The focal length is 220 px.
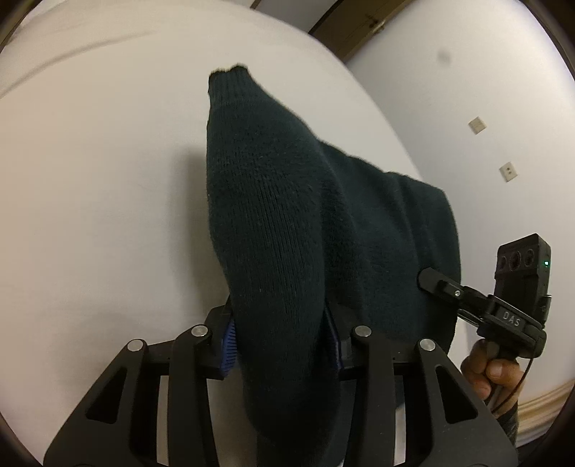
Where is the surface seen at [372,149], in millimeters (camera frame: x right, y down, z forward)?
(223, -203, 485)

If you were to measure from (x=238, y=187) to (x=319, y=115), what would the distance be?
1.295 ft

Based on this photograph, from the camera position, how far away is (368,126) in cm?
58.0

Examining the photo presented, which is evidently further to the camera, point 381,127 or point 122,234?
point 381,127

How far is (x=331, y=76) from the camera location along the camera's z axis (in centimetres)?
67.1

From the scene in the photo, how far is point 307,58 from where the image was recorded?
653 mm

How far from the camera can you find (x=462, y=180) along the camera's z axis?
0.995 m

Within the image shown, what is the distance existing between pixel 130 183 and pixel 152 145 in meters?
0.051

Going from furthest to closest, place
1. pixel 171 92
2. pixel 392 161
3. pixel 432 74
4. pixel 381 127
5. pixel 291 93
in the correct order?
1. pixel 432 74
2. pixel 381 127
3. pixel 392 161
4. pixel 291 93
5. pixel 171 92

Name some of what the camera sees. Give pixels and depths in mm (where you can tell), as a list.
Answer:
- dark green knit sweater [273,222]: 99 mm
- white bed [100,186]: 143 mm
- ribbed cuff [225,77]

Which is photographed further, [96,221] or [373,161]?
[373,161]

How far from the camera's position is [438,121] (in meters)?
1.088

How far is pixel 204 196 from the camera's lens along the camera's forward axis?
0.653ft

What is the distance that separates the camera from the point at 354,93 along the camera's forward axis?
711 mm

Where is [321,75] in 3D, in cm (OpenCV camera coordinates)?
(13.8, -53.1, 60.8)

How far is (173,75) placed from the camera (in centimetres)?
24.3

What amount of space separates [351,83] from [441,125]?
0.795 m

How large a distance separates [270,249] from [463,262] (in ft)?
4.678
